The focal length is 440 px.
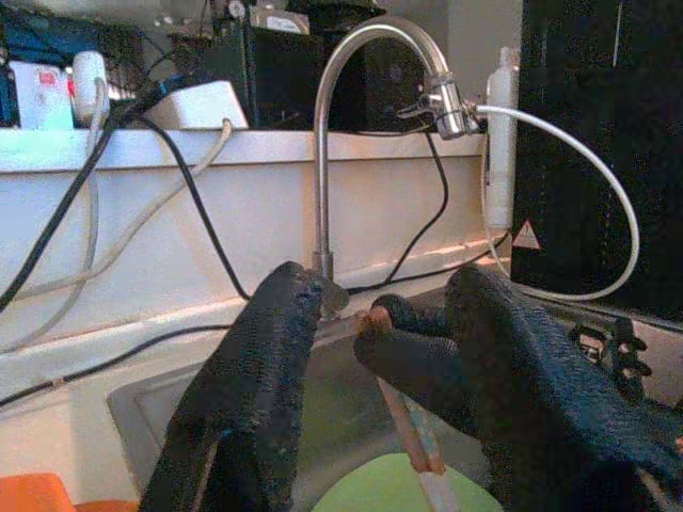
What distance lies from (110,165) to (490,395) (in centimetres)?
44.0

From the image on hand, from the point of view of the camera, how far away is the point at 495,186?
2.230ft

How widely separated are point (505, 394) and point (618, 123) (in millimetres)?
584

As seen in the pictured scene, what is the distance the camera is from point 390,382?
143 millimetres

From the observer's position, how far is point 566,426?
59mm

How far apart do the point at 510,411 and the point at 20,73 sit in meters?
0.523

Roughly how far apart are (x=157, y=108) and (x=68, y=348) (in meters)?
0.261

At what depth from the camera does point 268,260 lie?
1.852 feet

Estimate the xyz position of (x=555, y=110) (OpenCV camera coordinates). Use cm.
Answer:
(28.6, -20.3, 58.1)

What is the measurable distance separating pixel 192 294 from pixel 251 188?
146 millimetres

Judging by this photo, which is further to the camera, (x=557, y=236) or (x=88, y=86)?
(x=557, y=236)

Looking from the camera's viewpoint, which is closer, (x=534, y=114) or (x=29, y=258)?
(x=29, y=258)

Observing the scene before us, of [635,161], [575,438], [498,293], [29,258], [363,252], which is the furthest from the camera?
[363,252]

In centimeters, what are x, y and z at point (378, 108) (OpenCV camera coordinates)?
(5.0, -23.2, 65.8)

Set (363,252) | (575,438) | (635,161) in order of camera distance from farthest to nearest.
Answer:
(363,252)
(635,161)
(575,438)

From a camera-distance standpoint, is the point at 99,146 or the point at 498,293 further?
the point at 99,146

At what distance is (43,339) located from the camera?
42.3 cm

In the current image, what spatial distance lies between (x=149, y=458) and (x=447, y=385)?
11.21 inches

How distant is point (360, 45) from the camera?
446 mm

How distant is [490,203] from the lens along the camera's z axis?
2.295 ft

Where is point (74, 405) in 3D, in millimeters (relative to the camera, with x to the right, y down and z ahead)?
(-246, 132, 388)

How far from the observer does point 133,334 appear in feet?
1.531

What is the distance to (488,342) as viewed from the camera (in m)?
0.078
